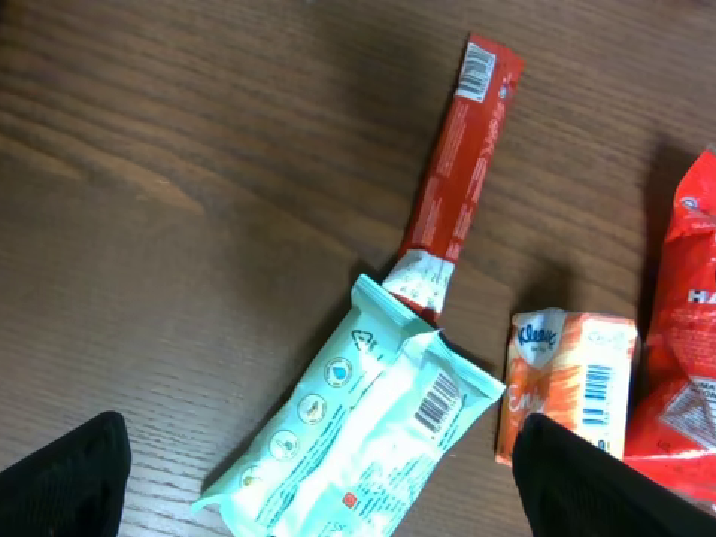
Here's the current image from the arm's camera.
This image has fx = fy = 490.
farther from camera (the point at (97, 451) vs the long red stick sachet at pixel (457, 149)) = the long red stick sachet at pixel (457, 149)
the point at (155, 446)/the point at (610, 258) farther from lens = the point at (610, 258)
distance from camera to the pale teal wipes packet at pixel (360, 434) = 210 mm
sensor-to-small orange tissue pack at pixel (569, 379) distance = 202 mm
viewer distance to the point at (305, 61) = 246 mm
